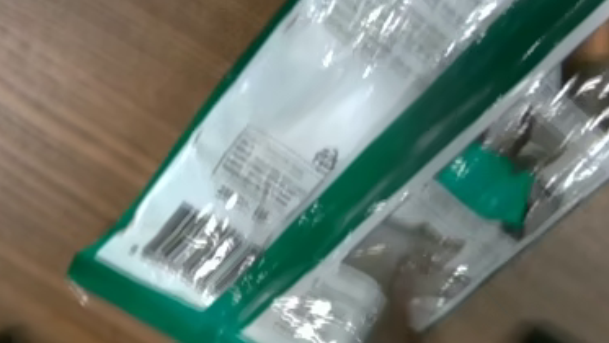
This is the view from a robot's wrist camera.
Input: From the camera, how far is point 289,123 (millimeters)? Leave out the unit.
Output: 178
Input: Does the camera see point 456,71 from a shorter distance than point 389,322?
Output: yes
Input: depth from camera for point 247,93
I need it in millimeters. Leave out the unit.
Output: 173
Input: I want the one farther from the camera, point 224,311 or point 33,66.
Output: point 224,311
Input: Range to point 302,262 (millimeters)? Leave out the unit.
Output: 204
